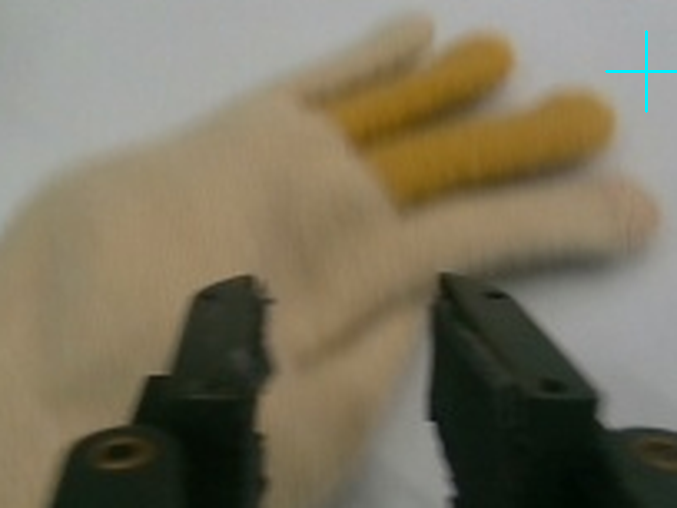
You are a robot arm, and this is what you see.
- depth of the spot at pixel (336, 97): 18.6cm.
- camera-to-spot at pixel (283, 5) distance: 22.5cm.
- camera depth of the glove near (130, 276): 14.6cm.
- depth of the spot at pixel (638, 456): 7.1cm.
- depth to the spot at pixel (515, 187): 17.2cm.
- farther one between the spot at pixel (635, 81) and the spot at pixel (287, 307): The spot at pixel (635, 81).
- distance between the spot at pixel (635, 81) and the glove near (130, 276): 14.3cm.
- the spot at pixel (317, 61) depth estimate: 21.1cm.
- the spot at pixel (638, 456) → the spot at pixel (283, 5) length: 18.7cm.
